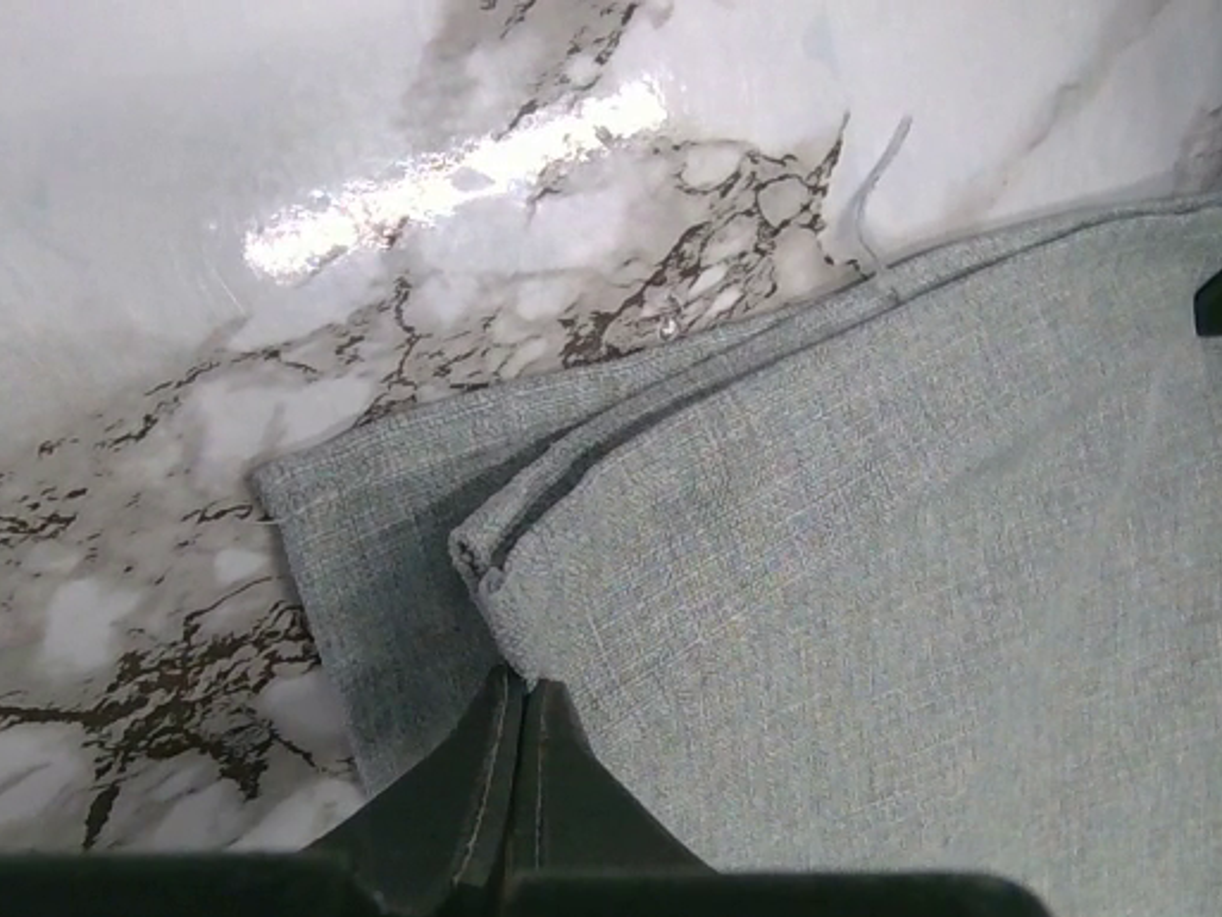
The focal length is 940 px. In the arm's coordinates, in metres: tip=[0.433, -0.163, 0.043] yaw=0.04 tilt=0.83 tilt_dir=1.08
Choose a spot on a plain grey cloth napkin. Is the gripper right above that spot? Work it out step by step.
Plain grey cloth napkin: pixel (875, 565)
Spot straight below the gripper: (478, 669)
Offset right in the picture ~ 0.094 m
Offset up in the picture ~ 0.011 m
Picture right, in the arm's axes = (cos(yaw), sin(yaw)) = (cos(0.04), sin(0.04)) = (0.999, 0.040)
Picture up, in the arm's axes = (-sin(yaw), cos(yaw)) = (-0.040, 0.999)
Move = offset right * picture right + offset up * picture up = 0.094 * (0.999, 0.040) + 0.011 * (-0.040, 0.999) = (0.093, 0.015) m
New position = tip + move = (0.433, -0.163) + (0.093, 0.015) = (0.526, -0.148) m
Length of the move = sqrt(0.093**2 + 0.015**2) = 0.094 m
Lined up (within 0.02 m)? 0.094 >= 0.02, so no
